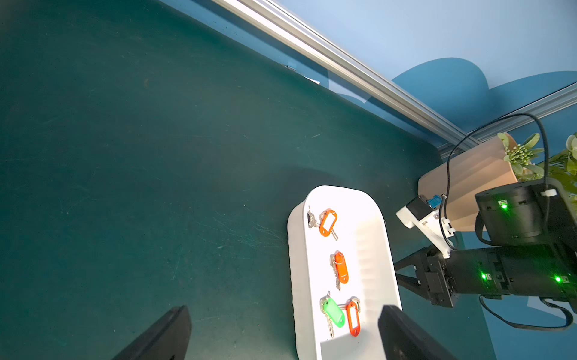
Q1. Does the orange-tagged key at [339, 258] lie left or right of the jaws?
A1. Right.

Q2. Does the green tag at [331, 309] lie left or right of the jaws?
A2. Right.

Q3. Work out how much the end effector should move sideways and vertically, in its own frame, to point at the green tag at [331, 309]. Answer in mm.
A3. 68 millimetres to the right, 196 millimetres down.

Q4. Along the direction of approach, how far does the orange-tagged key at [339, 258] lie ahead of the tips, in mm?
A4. ~184 millimetres.

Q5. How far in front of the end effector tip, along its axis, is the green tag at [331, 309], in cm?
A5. ~12.8 centimetres.

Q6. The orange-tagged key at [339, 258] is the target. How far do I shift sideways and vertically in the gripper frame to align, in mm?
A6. 88 millimetres to the right, 156 millimetres down.

